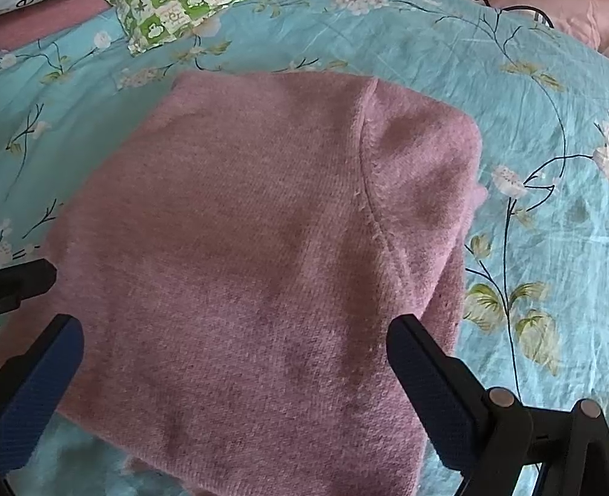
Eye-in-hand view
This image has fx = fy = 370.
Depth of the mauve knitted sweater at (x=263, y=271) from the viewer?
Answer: 15.7 centimeters.
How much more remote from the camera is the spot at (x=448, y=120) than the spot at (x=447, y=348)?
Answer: 6.0 centimeters.
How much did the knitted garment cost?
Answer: Can't tell from the photo.
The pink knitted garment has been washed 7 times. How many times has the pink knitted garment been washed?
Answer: It has been washed 7 times.
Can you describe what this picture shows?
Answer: A folded pinkish-mauve knitted garment lies on a light blue floral cloth, with dark gripper fingers visible at the sides and a bit of green and white patterned fabric at the top.
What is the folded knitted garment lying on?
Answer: A blue floral cloth.
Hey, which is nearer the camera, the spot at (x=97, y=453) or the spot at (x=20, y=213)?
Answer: The spot at (x=97, y=453).
